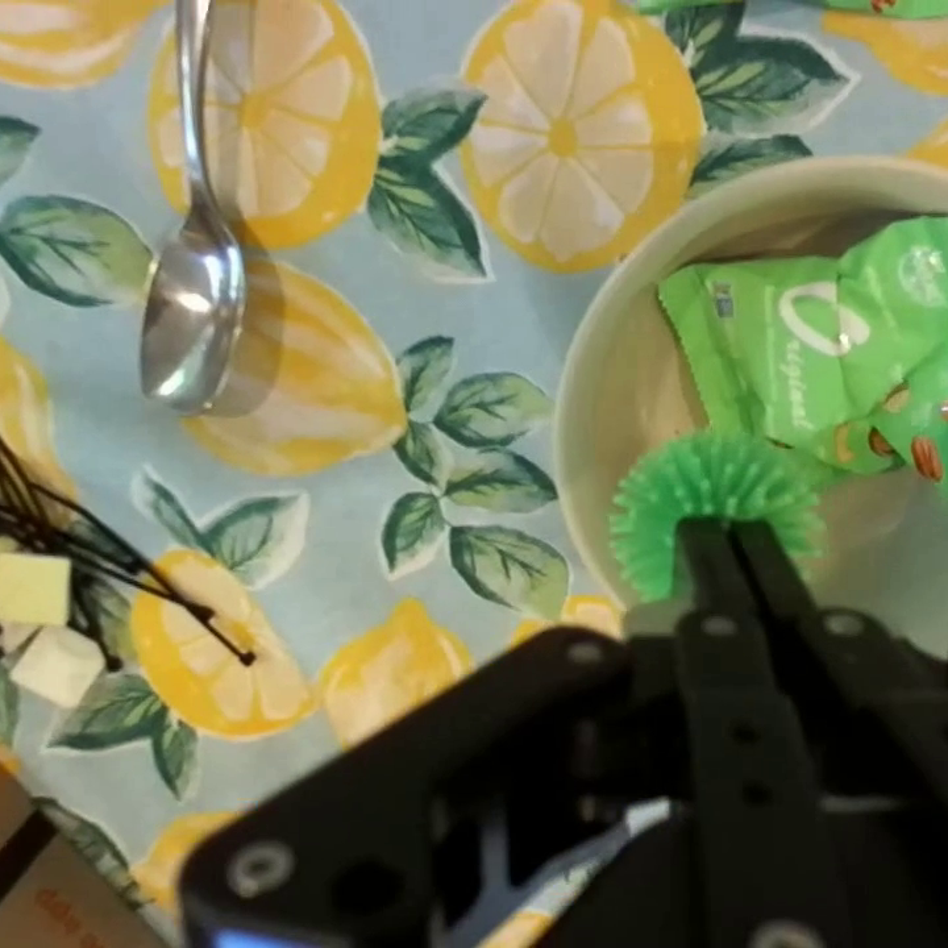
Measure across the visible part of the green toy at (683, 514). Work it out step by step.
Actual size ≈ 4.0 cm
Edges: (608, 526), (817, 493)
Size in the image = sqrt((817 - 608)^2 + (526 - 493)^2) = 212 px
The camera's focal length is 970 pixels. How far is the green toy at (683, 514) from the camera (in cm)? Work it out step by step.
Distance from the camera = focal length * actual size / size in the image = 970 * 4.0 / 212 = 18.3 cm
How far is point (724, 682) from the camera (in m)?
0.111
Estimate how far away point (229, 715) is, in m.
0.365
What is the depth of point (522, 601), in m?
0.344
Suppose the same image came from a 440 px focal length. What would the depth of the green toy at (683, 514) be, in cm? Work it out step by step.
Distance from the camera = focal length * actual size / size in the image = 440 * 4.0 / 212 = 8.3 cm
